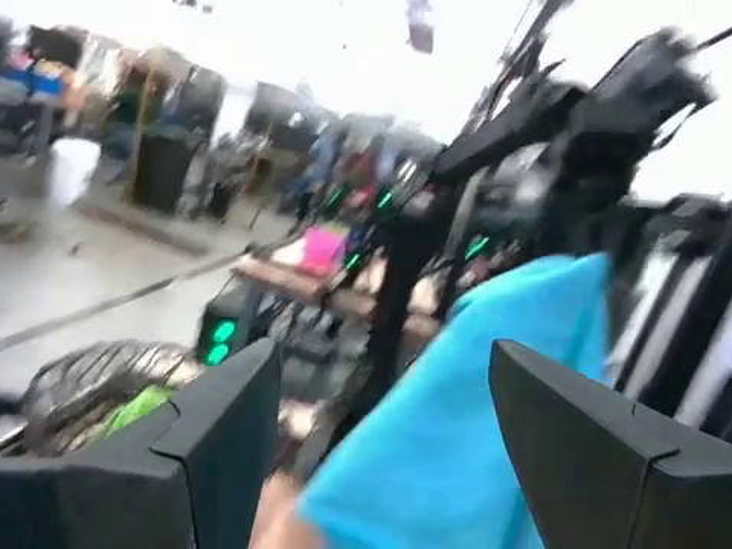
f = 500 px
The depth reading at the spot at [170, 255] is 4.4 m.
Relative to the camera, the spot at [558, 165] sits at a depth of 0.4 m.
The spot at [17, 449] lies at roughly 0.6 m from the camera.
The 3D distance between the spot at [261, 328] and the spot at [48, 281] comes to 1.8 m.
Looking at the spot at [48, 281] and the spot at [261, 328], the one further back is the spot at [48, 281].
